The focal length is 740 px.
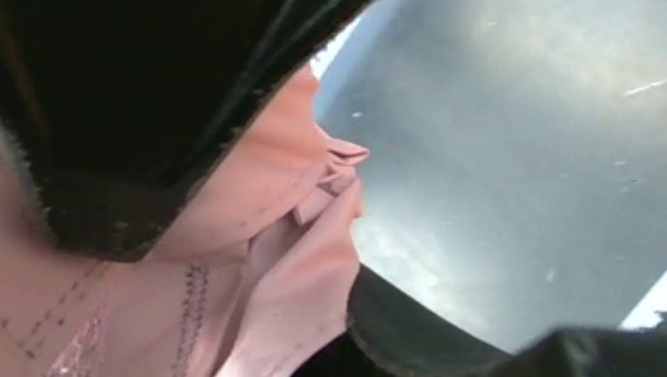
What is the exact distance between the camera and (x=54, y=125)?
63 millimetres

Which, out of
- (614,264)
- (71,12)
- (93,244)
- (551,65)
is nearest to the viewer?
(71,12)

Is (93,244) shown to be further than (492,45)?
No

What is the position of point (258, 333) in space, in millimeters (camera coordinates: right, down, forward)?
(-9, 17, 91)

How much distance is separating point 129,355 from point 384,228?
46.4 cm

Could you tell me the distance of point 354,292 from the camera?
0.09 metres

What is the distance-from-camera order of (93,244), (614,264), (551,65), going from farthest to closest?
(551,65), (614,264), (93,244)

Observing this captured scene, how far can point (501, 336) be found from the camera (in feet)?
1.52

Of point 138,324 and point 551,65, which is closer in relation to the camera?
point 138,324

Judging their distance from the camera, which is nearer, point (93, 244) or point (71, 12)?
point (71, 12)

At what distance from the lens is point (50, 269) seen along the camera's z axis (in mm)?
83

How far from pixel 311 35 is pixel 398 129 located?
0.51 metres

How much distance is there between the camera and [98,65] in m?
0.06

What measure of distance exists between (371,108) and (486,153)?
121 mm

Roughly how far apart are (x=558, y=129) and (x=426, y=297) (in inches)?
5.23

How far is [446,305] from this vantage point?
0.49 meters

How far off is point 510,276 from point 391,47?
223 millimetres

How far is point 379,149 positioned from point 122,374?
498mm

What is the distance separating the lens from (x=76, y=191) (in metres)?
0.07

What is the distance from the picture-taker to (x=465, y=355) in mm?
82

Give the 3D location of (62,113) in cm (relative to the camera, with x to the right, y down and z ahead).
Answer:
(-2.4, -0.7, 6.3)

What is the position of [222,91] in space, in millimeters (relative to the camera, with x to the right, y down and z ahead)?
(-10, -9, 68)

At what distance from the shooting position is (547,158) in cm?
48.3
